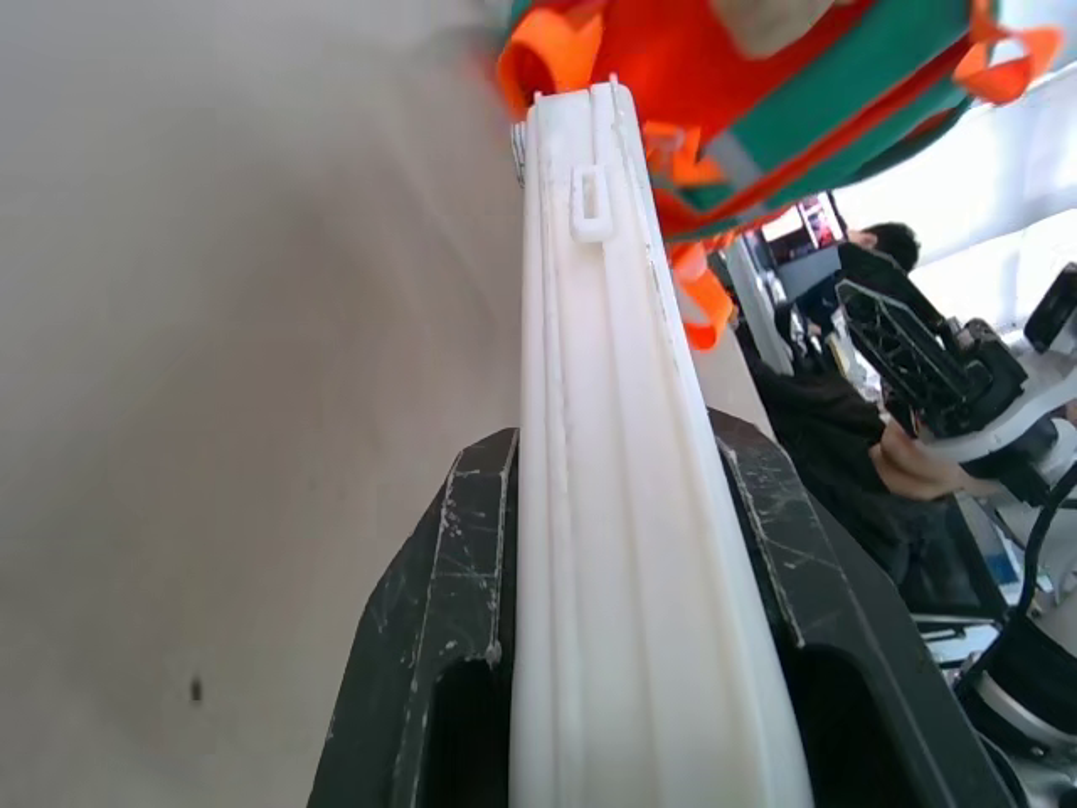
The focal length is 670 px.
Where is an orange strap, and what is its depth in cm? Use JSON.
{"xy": [1003, 83], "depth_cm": 30.5}
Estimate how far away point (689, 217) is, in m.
0.397
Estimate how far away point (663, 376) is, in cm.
7.9
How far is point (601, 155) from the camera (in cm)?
14.6
